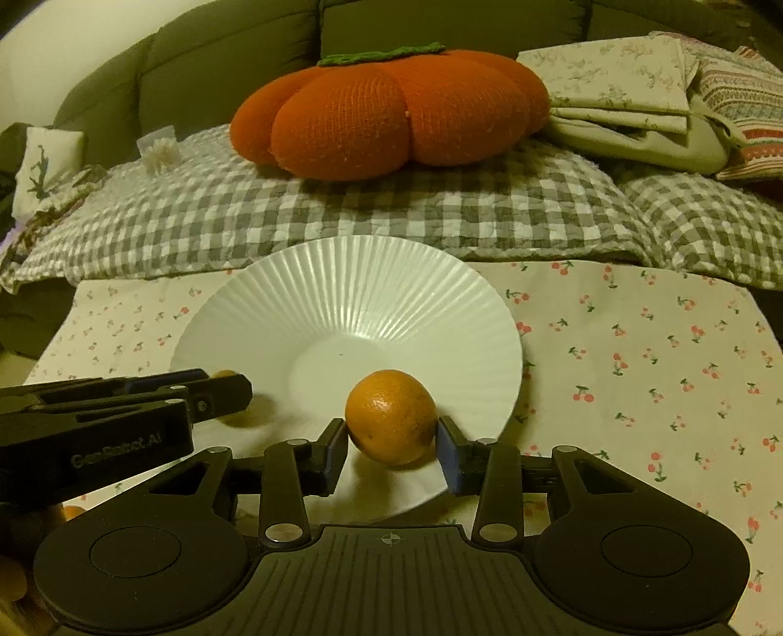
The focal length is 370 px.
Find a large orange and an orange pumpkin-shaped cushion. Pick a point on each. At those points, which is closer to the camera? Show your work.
Large orange: at (390, 411), depth ≈ 13.1 cm
Orange pumpkin-shaped cushion: at (352, 122), depth ≈ 26.2 cm
Compare the depths: 13.1 < 26.2
Closer: large orange
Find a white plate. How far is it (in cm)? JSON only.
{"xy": [322, 314], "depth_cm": 26.3}
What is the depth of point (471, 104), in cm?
25.7
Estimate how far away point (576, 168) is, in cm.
34.0
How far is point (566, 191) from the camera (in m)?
0.306
